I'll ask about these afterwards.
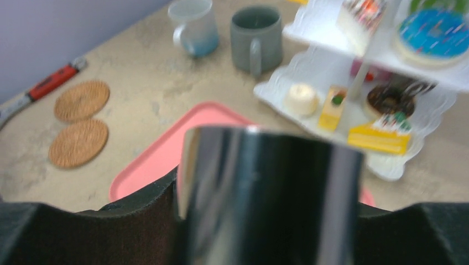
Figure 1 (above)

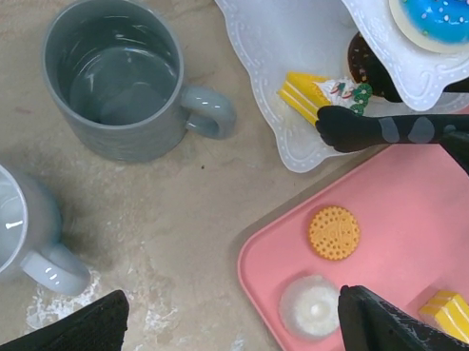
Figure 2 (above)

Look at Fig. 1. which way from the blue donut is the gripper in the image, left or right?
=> left
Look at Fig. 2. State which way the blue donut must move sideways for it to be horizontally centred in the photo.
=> left
